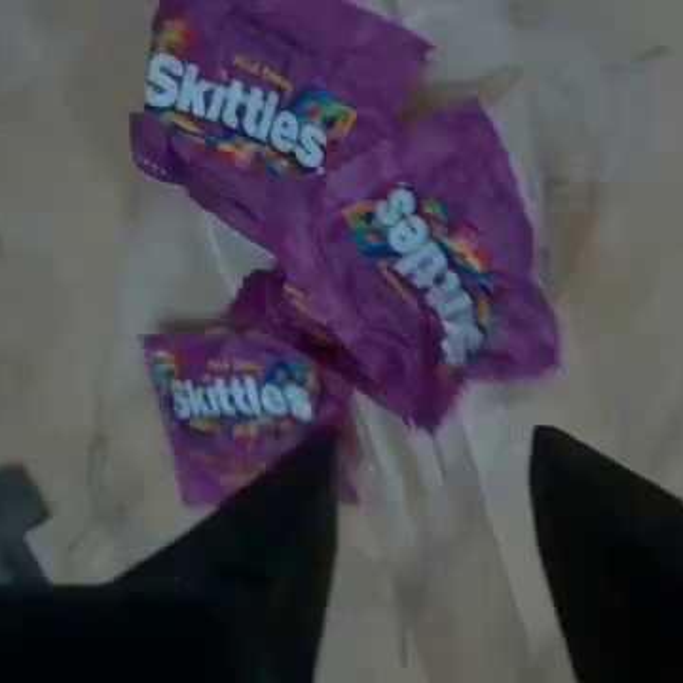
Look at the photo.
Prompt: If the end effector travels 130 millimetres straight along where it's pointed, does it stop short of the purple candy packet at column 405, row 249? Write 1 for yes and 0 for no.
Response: 0

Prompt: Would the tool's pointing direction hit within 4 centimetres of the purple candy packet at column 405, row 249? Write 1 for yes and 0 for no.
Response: 1

